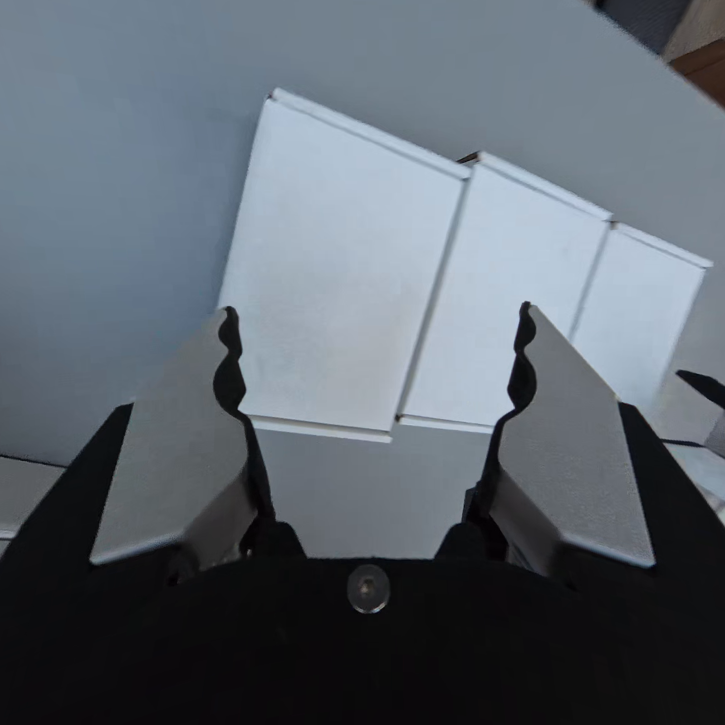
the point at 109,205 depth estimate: 19 cm.
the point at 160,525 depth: 7 cm.
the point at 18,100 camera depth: 17 cm.
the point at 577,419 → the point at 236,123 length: 21 cm.
